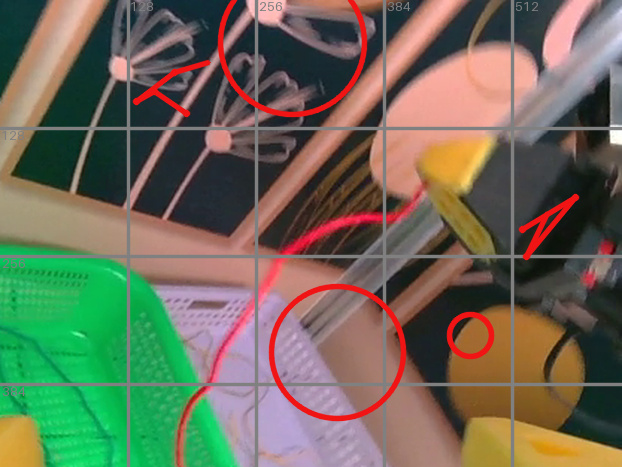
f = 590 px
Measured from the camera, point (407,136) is 813mm away.
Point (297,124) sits 717mm from the camera.
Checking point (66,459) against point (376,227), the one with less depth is point (66,459).
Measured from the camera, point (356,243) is 944mm away.
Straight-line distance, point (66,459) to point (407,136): 570mm.
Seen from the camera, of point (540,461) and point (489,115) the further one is point (489,115).
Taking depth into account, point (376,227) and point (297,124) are 277mm apart.
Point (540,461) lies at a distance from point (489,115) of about 826mm.
